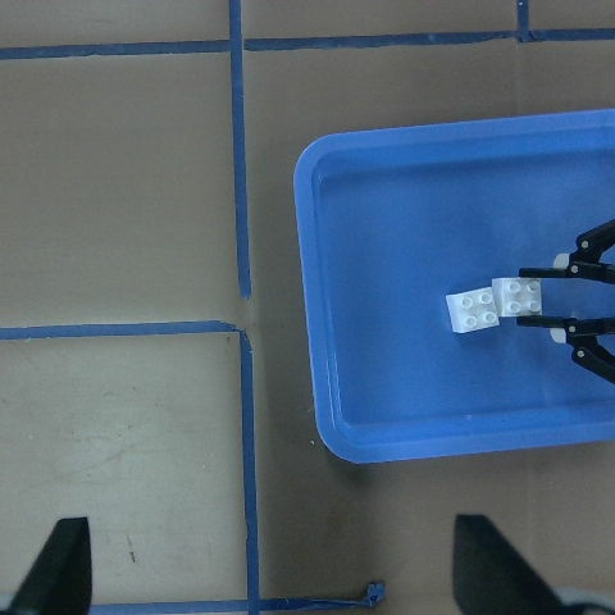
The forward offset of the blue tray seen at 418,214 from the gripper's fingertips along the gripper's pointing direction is 36.2 cm.
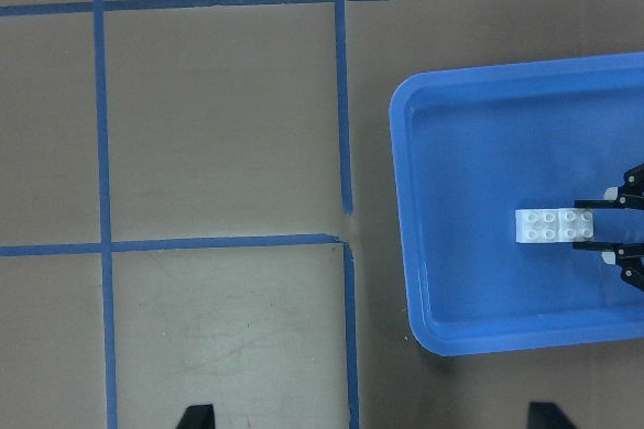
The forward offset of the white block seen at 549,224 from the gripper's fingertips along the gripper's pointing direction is 33.2 cm.
